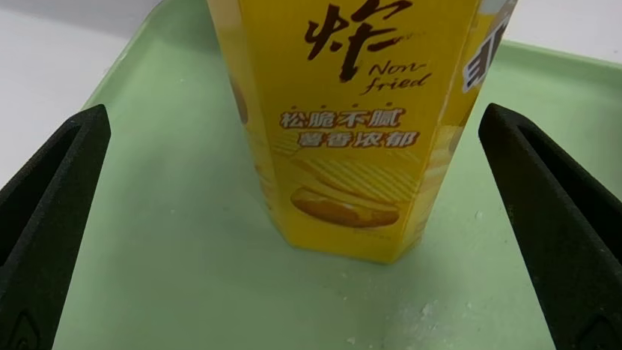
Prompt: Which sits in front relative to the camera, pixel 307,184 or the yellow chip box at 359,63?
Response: the yellow chip box at 359,63

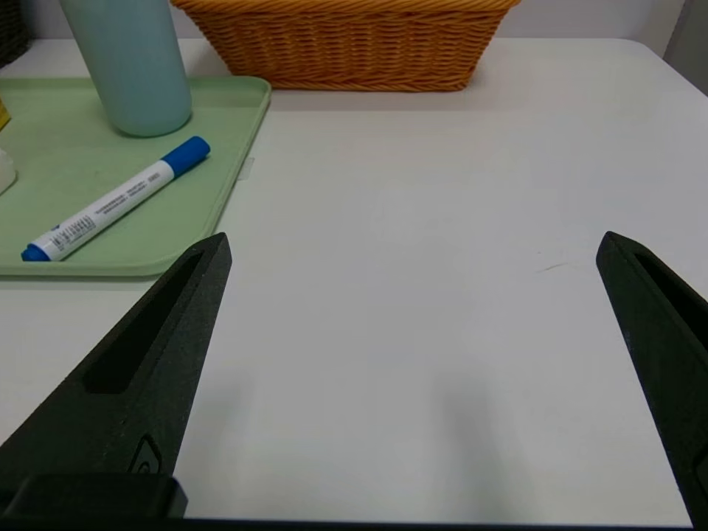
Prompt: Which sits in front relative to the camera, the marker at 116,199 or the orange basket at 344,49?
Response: the marker

